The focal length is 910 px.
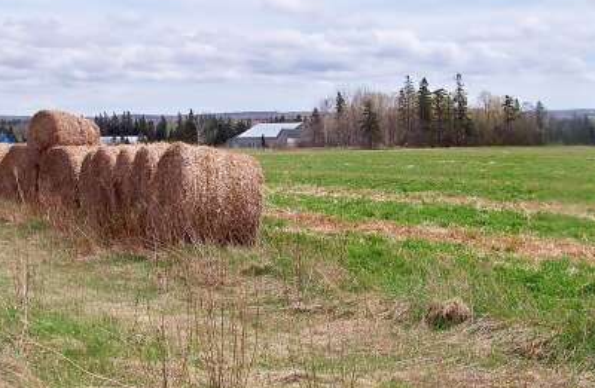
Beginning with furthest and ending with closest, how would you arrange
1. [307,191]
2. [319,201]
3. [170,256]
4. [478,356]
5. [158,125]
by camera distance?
[158,125], [307,191], [319,201], [170,256], [478,356]

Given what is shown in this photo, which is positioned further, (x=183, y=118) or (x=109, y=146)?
(x=183, y=118)

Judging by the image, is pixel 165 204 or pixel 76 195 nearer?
pixel 165 204

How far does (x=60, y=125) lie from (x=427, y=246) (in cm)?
1244

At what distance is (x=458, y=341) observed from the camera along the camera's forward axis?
9028 millimetres

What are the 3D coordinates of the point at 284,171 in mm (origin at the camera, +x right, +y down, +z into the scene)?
(-621, -1079, 44077)

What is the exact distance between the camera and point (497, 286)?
11.0 metres

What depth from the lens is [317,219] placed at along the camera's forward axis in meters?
20.6

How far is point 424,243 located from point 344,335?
6.47 metres

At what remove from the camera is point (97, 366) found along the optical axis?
794 centimetres

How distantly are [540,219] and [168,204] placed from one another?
8213 mm

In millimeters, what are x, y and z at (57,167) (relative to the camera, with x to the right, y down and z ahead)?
(-6178, -686, 23167)

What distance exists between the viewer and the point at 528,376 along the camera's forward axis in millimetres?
7861

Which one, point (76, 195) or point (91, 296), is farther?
point (76, 195)

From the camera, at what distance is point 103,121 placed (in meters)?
66.5

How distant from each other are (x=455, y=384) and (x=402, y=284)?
3633 millimetres

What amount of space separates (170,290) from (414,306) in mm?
3477

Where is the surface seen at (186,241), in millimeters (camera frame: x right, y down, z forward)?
(-1935, 831, 15858)

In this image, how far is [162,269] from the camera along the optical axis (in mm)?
13327

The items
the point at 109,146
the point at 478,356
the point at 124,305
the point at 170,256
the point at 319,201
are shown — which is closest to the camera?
the point at 478,356

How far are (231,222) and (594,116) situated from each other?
8037 mm

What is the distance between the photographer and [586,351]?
329 inches

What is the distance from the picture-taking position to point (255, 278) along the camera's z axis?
42.2ft
